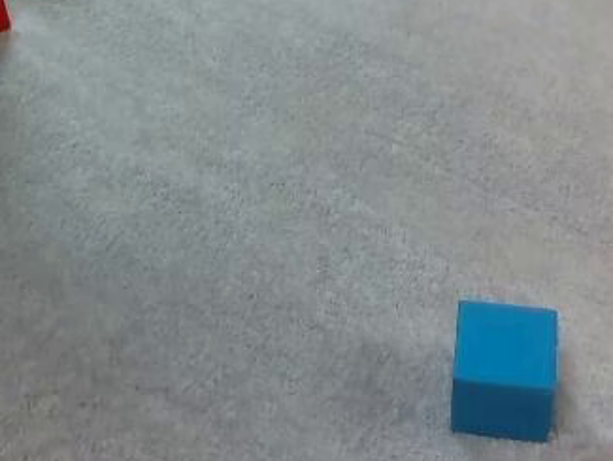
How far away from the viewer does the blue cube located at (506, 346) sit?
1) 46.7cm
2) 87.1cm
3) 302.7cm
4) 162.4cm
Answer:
1
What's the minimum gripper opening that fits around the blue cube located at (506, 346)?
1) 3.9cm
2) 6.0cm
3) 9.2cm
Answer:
1
